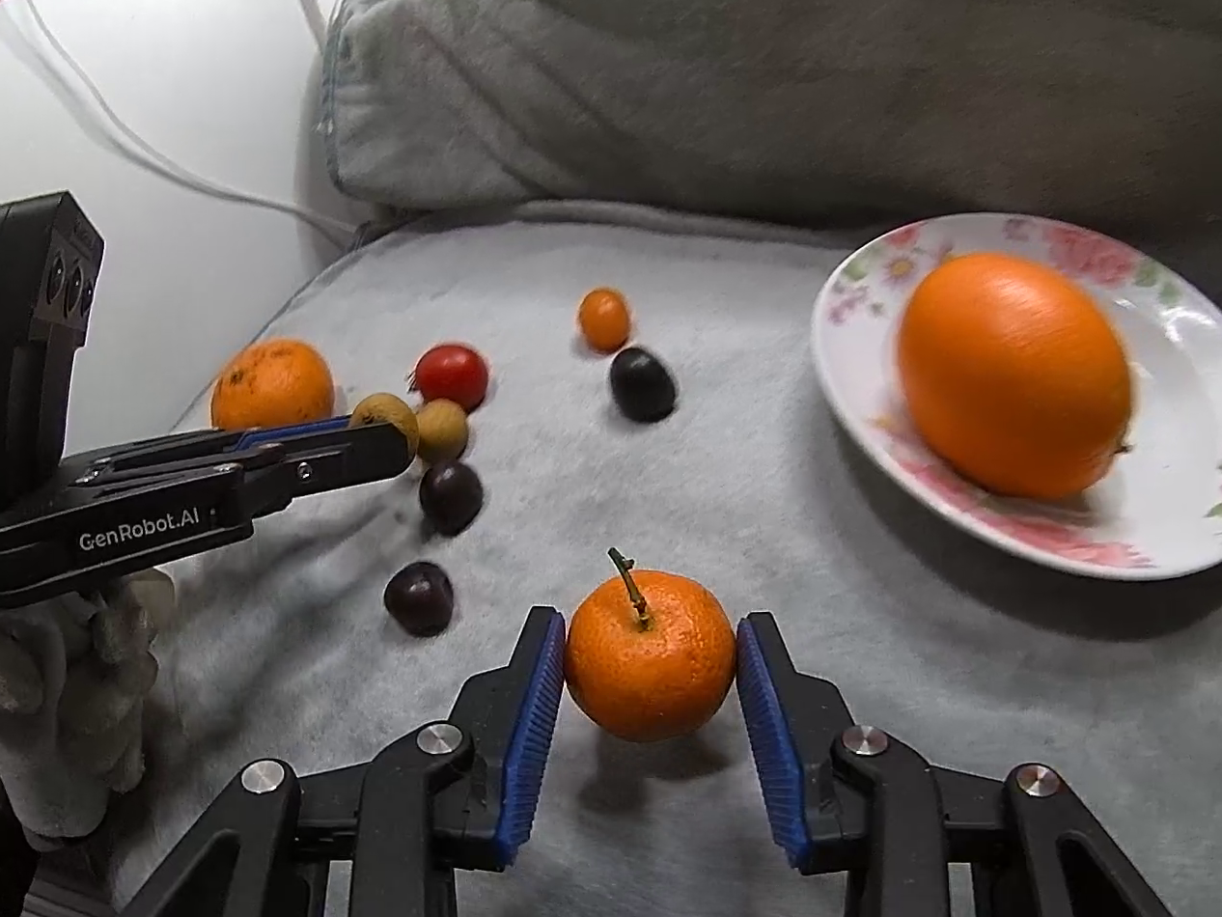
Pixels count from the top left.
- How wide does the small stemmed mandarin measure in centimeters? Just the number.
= 3.5
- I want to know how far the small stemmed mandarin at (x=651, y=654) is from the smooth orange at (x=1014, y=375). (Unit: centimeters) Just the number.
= 10.7
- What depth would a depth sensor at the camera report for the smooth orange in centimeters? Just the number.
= 12.3
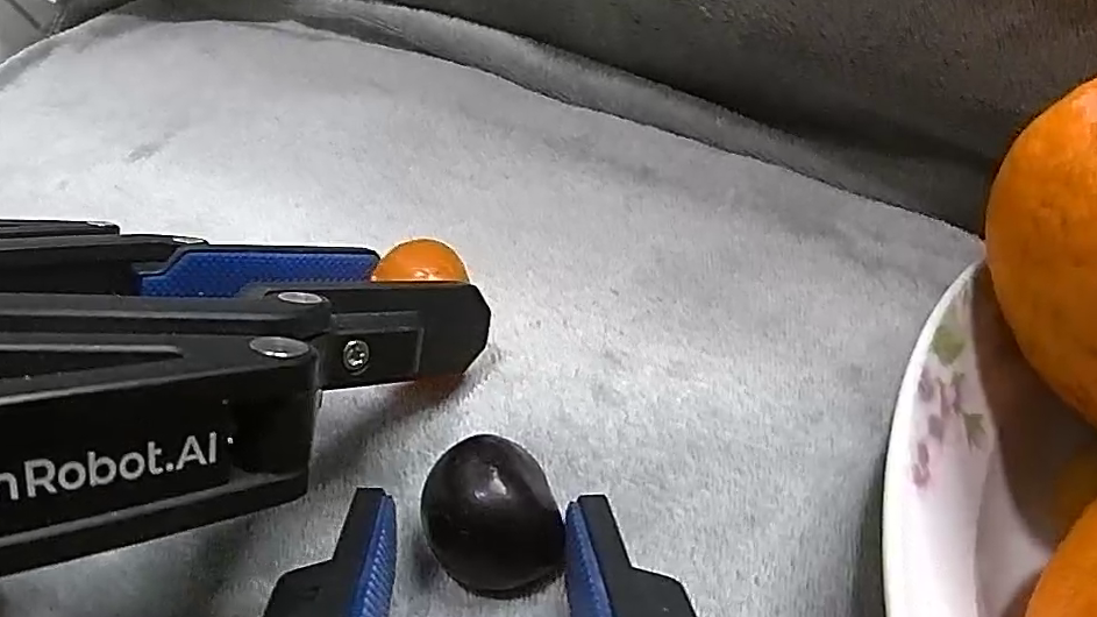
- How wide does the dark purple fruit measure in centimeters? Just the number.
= 2.3
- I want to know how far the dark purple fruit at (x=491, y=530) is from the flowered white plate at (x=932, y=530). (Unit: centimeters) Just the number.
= 7.3
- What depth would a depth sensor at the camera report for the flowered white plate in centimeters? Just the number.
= 9.4
